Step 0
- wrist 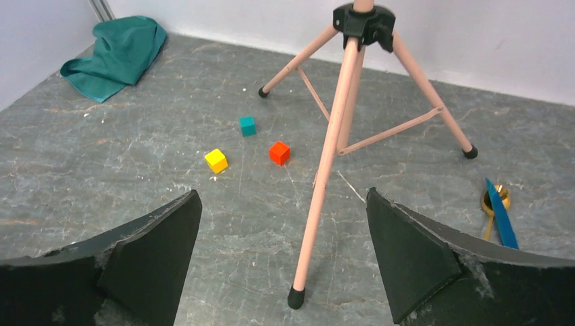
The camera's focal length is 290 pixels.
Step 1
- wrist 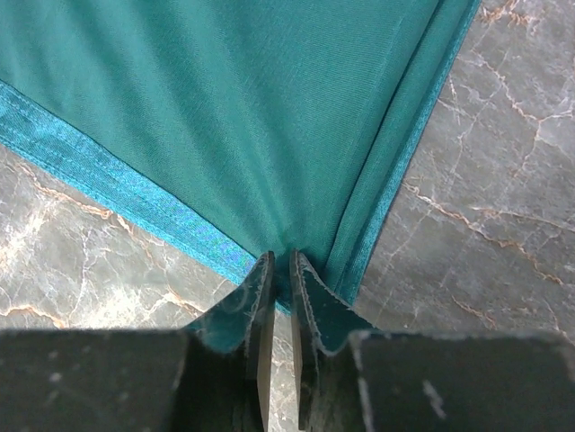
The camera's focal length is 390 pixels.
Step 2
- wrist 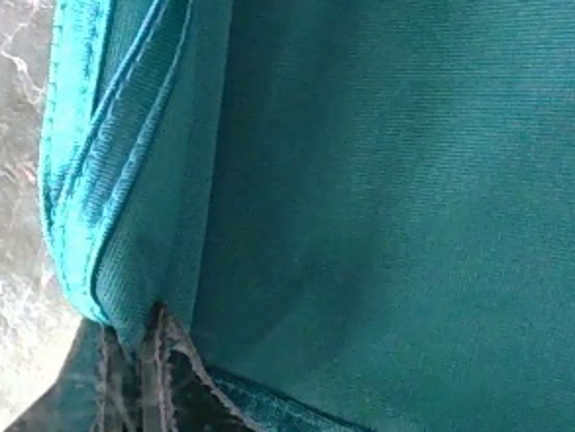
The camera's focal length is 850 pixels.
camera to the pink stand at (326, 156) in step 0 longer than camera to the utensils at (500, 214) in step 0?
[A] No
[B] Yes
A
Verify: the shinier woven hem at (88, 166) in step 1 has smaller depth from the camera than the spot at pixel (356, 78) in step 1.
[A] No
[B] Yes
A
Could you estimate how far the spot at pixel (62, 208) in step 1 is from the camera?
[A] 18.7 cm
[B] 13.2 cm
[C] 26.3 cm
A
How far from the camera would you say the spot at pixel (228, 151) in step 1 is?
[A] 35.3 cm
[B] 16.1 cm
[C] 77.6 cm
B
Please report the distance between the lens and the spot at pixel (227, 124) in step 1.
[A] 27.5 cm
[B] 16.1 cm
B
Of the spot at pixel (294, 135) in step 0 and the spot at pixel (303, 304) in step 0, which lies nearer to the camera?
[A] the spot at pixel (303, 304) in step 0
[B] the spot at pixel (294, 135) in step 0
A
